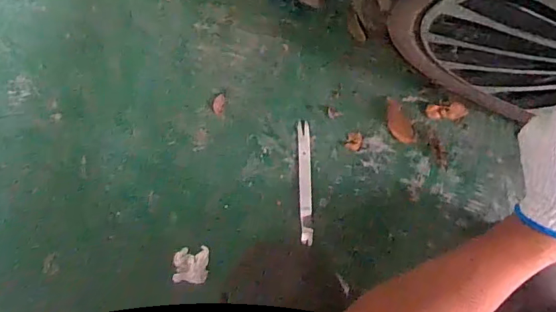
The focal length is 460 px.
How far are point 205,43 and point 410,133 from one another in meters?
0.447

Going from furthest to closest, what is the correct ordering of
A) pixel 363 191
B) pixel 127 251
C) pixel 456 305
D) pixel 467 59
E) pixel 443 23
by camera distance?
pixel 127 251 → pixel 363 191 → pixel 467 59 → pixel 443 23 → pixel 456 305

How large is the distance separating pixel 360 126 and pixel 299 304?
0.344 meters

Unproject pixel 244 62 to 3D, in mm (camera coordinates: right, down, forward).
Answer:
(-68, -187, 924)

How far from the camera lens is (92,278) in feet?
3.103

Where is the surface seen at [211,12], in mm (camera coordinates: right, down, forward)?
(-137, -295, 946)

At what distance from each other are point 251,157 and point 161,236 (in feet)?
0.789

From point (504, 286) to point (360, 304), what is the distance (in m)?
0.121

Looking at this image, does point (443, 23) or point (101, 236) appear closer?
point (443, 23)

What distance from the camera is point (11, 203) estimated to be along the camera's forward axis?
3.380ft

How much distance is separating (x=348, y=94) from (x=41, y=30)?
2.294 feet

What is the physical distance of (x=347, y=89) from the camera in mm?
862

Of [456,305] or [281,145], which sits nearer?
[456,305]

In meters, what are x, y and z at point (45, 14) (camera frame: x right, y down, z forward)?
(-0.518, -0.315, 1.027)

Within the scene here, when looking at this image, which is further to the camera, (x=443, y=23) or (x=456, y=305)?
(x=443, y=23)

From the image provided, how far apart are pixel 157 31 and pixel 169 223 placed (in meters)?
0.402

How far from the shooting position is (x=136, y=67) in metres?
0.973

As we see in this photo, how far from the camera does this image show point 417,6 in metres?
0.469

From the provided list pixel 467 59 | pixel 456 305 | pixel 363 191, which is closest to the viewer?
pixel 456 305

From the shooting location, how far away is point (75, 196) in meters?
0.983

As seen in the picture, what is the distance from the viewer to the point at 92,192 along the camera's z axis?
97.0 cm

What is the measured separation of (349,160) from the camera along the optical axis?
0.855 metres

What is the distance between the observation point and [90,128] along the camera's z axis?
3.219ft
